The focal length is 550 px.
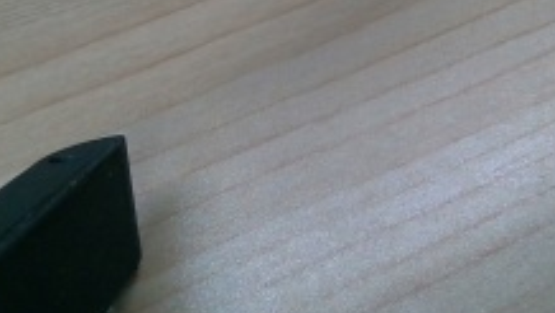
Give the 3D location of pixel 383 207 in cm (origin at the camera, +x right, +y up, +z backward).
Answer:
(1.5, -0.7, -7.6)

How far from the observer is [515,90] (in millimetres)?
81

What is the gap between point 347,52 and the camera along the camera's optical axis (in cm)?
8.6

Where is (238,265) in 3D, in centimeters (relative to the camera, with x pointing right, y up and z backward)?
(-0.5, -1.4, -7.5)

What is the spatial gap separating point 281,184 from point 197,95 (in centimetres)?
2.0

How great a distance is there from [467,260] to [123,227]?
0.044 metres

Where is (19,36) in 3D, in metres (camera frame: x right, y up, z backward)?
(-0.042, 0.020, -0.093)

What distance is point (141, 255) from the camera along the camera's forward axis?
0.252 feet

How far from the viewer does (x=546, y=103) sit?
0.260ft

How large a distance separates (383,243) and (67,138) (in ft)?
0.159

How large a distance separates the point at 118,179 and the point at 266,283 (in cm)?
2.3

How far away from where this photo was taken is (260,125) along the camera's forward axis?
83mm

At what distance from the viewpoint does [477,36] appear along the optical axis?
0.085 metres

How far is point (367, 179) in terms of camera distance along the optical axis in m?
0.078

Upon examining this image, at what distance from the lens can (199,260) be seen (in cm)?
7.6

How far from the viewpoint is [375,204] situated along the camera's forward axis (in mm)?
76

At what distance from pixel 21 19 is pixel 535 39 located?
0.277ft
